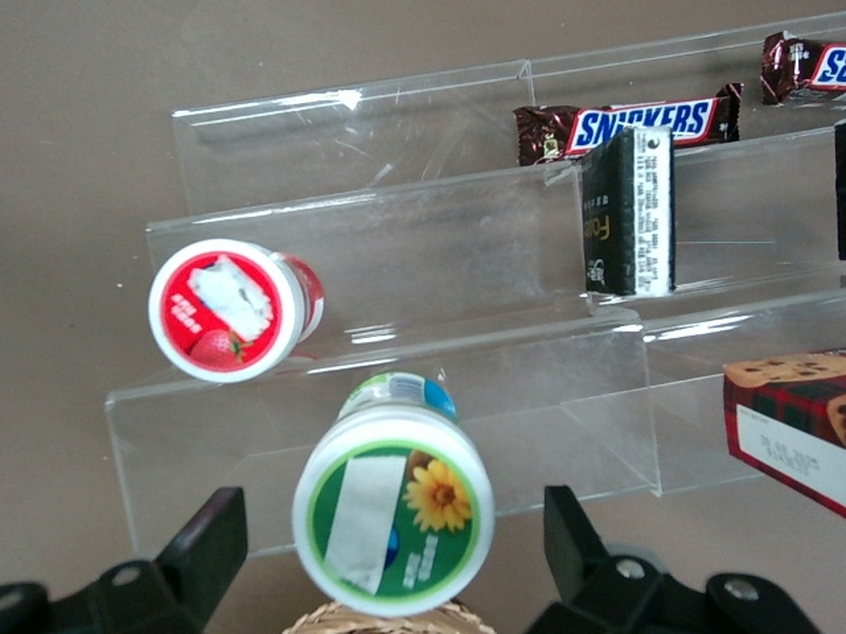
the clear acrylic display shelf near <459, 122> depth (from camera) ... 35.6 centimeters
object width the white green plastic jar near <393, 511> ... 5.3 centimeters
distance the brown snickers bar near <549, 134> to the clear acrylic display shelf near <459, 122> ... 7.0 centimeters
